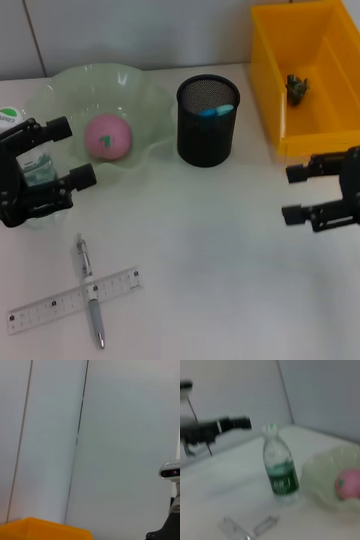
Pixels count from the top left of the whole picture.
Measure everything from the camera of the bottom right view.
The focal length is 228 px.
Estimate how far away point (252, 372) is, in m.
0.834
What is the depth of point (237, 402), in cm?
84.6
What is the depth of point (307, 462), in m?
0.512
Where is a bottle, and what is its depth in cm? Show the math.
Location: (281, 469)
Opposite edges: (267, 426), (289, 495)
Size in pixels = √((289 − 267)² + (495 − 426)²) = 72 px
True size ≈ 15.0 cm
Distance = focal length × true size / size in pixels = 228 × 15.0 / 72 = 47.5 cm
